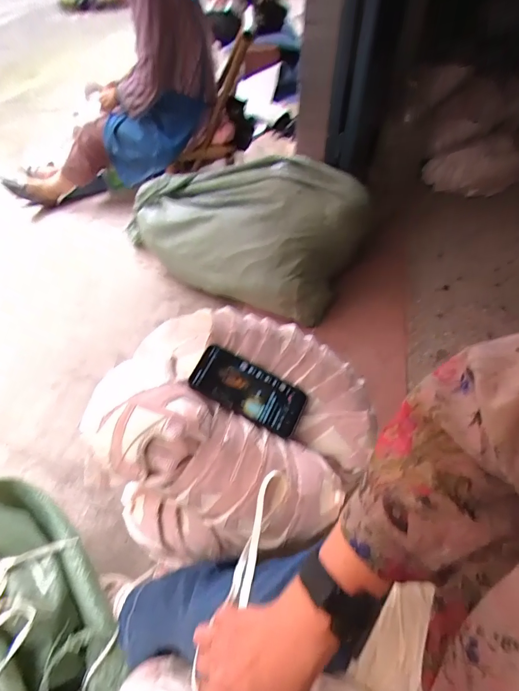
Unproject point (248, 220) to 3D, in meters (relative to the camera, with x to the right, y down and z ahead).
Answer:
(-0.032, -0.360, 1.143)

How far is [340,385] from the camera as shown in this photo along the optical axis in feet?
2.021

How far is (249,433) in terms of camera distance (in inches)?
21.22

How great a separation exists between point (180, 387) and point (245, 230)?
720mm

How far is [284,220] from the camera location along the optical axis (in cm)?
112.4

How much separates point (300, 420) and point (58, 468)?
70.6 centimetres

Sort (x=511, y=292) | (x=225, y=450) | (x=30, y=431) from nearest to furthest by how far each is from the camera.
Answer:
(x=225, y=450)
(x=30, y=431)
(x=511, y=292)

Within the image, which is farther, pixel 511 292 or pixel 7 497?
pixel 511 292

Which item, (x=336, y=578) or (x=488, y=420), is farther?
(x=336, y=578)

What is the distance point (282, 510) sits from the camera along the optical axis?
491mm

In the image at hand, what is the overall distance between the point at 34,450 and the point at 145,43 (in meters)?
1.264

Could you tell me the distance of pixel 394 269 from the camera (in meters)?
1.380

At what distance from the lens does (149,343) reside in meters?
0.728

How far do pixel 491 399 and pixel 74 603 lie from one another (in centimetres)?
71.3

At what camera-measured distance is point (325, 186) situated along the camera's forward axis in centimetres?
114.9

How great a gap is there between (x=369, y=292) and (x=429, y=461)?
1.118 meters

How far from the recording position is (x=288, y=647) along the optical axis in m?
0.281

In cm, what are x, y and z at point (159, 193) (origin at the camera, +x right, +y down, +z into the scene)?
(-32.6, -49.8, 129.9)

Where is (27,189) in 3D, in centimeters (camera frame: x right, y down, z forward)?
(-101.3, -68.3, 174.0)

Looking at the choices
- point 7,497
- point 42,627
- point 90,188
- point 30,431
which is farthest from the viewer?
point 90,188

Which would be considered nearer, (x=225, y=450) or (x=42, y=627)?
(x=225, y=450)

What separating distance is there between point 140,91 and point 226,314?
117.7 cm

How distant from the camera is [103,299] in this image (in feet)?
4.266
